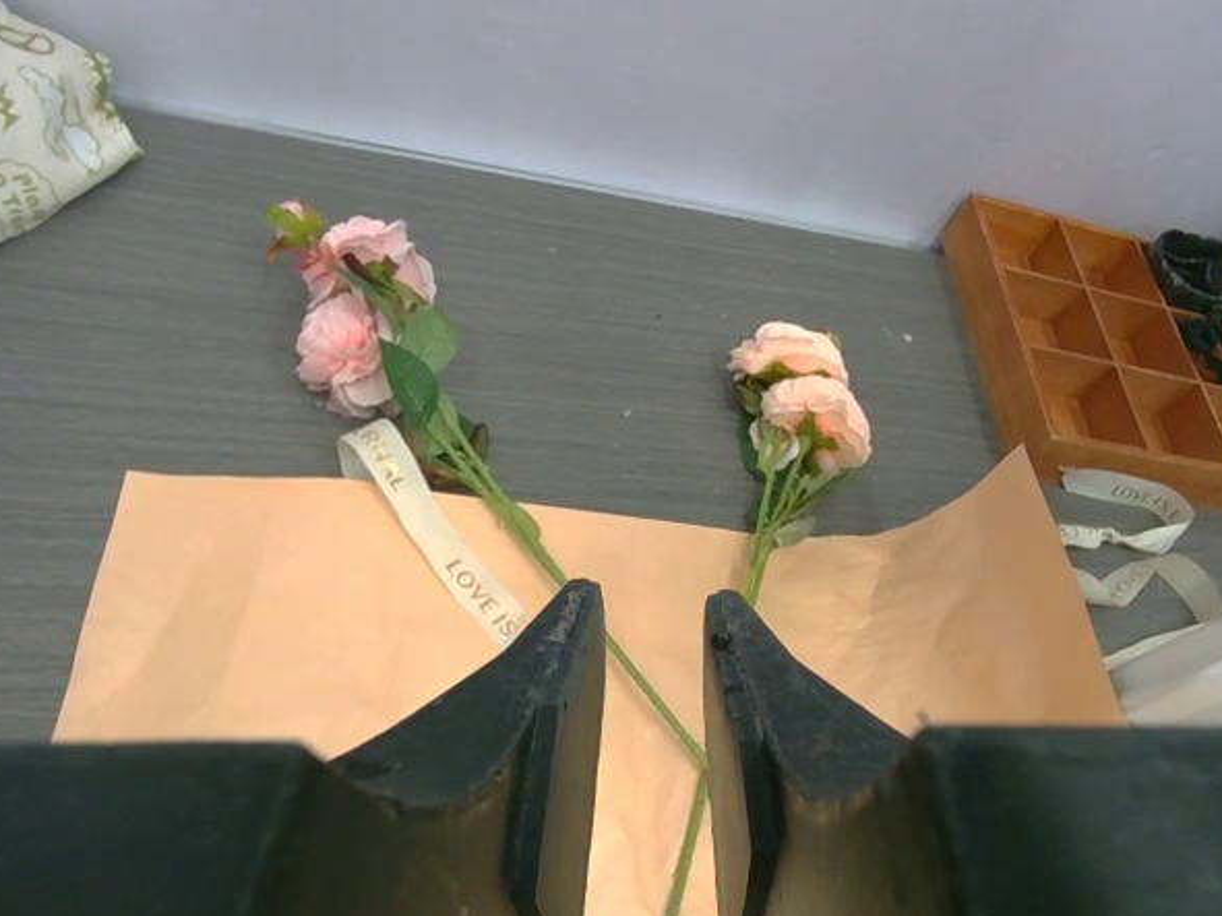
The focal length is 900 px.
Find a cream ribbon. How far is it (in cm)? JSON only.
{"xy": [375, 453], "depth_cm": 46.6}
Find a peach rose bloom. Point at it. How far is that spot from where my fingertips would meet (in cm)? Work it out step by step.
Where the fingertips would meet: pixel (648, 609), depth: about 14.9 cm
Peach rose bloom: pixel (813, 398), depth: about 55.6 cm
Forward = object depth - fingertip depth = 55.6 - 14.9 = 40.7 cm
Right of the fingertips: about 9.6 cm
Down from the fingertips: about -8.3 cm
Total distance = sqrt(forward^2 + right^2 + down^2) = sqrt(40.7^2 + 9.6^2 + (-8.3)^2) = 42.6 cm
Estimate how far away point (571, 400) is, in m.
0.564
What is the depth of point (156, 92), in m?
0.585
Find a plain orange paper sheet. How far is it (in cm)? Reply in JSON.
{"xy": [278, 629], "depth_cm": 42.8}
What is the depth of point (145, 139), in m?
0.568
